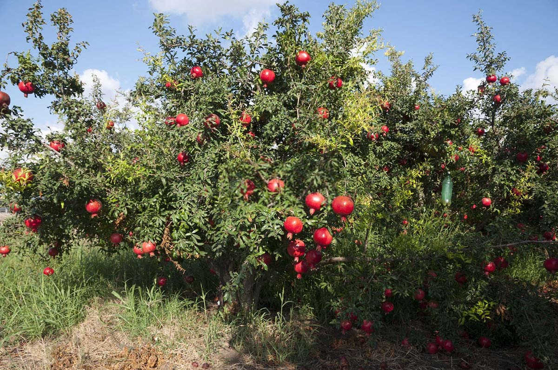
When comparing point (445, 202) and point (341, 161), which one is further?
point (445, 202)

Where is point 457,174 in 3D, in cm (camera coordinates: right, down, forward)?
(274, -16, 523)

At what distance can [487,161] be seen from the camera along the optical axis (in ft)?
16.5

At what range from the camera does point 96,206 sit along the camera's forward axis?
10.8ft

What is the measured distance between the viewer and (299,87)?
329 centimetres

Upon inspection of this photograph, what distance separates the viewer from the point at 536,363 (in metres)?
3.17

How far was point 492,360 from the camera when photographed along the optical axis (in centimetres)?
356

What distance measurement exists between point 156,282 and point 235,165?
138 inches

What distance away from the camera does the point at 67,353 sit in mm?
3514

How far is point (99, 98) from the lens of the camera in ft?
13.7

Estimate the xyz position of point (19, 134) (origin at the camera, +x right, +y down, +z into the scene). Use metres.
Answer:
(-2.53, -0.50, 3.32)

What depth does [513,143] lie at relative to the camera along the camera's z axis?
518 cm

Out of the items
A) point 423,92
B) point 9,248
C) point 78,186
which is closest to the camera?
point 78,186

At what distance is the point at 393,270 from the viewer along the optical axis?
3590 mm

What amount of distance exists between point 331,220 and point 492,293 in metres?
1.92

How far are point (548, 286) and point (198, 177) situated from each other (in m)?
5.76

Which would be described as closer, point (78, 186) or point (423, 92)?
point (78, 186)

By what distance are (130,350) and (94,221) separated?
1.45 m

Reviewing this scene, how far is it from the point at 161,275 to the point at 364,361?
10.8ft

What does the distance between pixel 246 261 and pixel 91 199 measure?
65.0 inches

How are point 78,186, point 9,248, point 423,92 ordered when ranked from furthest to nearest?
point 423,92 → point 9,248 → point 78,186

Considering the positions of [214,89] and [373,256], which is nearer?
[214,89]

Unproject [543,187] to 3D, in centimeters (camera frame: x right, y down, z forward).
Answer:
(362, 3, 464)
